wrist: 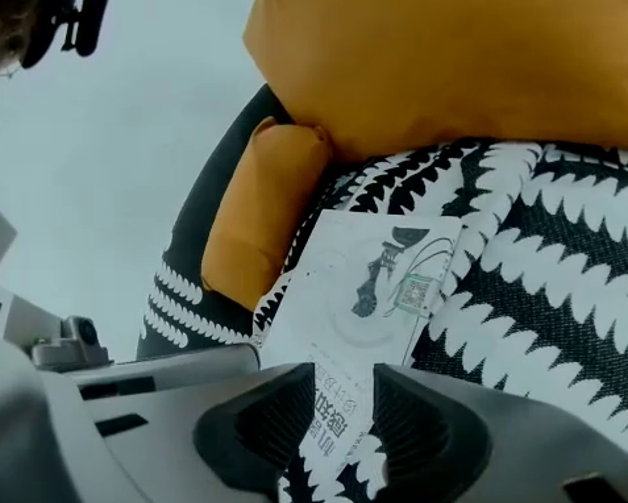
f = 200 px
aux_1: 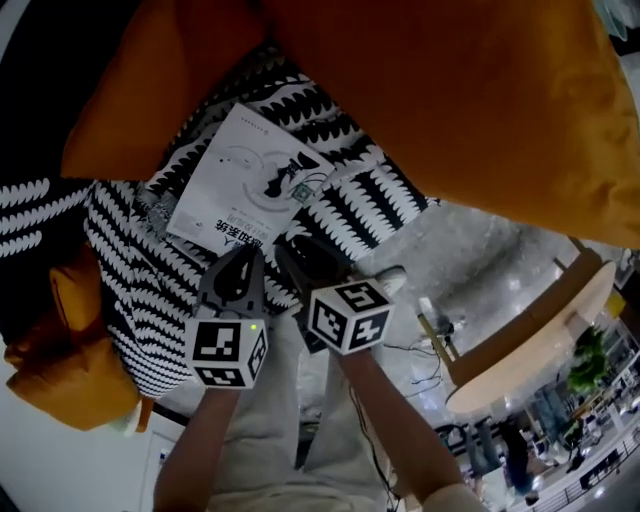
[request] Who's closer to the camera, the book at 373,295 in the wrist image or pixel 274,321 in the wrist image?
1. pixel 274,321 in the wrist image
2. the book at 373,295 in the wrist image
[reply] 2. the book at 373,295 in the wrist image
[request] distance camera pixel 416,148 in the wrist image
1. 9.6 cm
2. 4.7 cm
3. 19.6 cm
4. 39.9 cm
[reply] 3. 19.6 cm
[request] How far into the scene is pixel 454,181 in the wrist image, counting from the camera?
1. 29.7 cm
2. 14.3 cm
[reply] 2. 14.3 cm
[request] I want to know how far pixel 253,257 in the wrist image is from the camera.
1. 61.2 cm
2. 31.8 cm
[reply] 2. 31.8 cm
